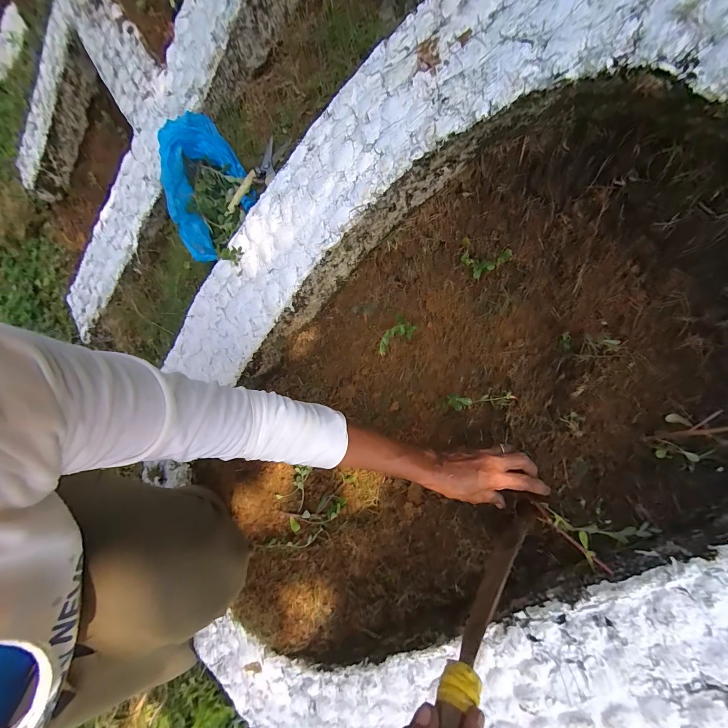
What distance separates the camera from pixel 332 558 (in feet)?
1.900

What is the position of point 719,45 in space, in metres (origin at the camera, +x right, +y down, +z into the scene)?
(0.279, -0.250, 0.259)

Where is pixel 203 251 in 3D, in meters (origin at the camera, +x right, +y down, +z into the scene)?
(-0.295, -0.207, 0.606)

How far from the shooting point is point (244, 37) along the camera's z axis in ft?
1.842

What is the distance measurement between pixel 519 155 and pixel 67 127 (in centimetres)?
131.0

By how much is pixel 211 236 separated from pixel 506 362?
0.556m

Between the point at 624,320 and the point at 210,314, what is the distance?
0.624 metres

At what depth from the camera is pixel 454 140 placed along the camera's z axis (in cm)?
36.8

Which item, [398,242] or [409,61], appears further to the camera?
[398,242]

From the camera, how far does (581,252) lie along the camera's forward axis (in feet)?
1.430

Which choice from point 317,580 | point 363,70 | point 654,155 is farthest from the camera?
point 317,580

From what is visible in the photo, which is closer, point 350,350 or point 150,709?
point 350,350

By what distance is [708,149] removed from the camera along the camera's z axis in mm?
307

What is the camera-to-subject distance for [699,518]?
0.327 m

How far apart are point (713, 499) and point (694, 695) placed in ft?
0.553

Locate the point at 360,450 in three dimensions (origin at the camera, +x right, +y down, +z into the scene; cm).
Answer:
(-0.5, 10.4, 39.6)

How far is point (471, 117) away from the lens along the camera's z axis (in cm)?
34.9

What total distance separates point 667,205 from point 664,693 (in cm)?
46.9

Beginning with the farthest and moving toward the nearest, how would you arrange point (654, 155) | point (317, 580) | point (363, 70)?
point (317, 580), point (363, 70), point (654, 155)

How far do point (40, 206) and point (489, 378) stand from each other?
172.5 cm

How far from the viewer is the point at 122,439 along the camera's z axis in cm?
22.1

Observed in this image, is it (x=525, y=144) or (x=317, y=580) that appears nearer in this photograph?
(x=525, y=144)

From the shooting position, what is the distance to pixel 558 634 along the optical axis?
0.333 m
